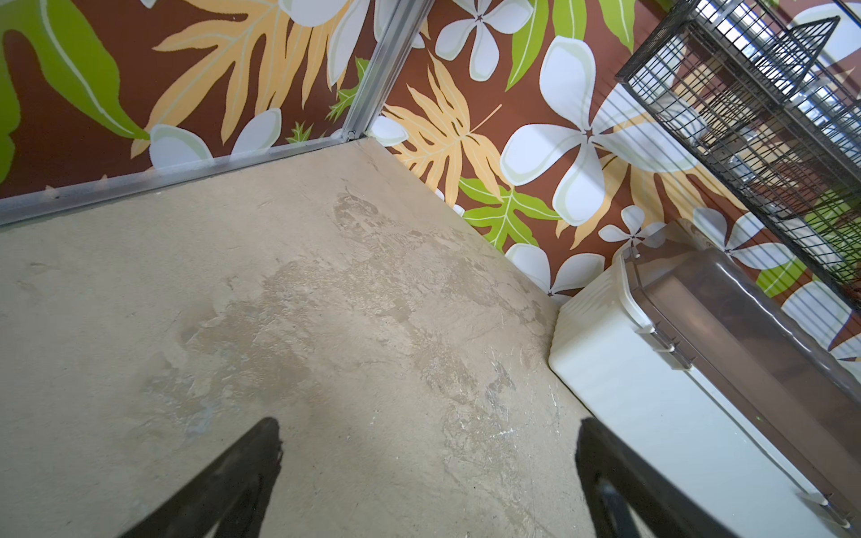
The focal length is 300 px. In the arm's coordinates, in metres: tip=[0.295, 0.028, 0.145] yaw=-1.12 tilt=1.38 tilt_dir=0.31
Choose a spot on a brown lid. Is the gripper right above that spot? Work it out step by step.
Brown lid: at (728, 332)
Spot straight below the gripper: (286, 532)
Offset right in the picture: about 0.329 m
Offset up in the picture: about 0.145 m
Picture right, in the arm's axes = (cos(yaw), sin(yaw)) = (cos(-1.12), sin(-1.12)) = (0.436, -0.900)
Picture up, in the arm's axes = (-sin(yaw), cos(yaw)) = (0.900, 0.436)
Move = offset right * picture right + offset up * picture up = 0.329 * (0.436, -0.900) + 0.145 * (0.900, 0.436) = (0.274, -0.233) m
Target = tip + move = (0.295, 0.028) + (0.274, -0.233) = (0.569, -0.205) m
Distance to move = sqrt(0.274^2 + (-0.233)^2) = 0.360 m
Lined up (within 0.02 m)? 0.360 >= 0.02, so no
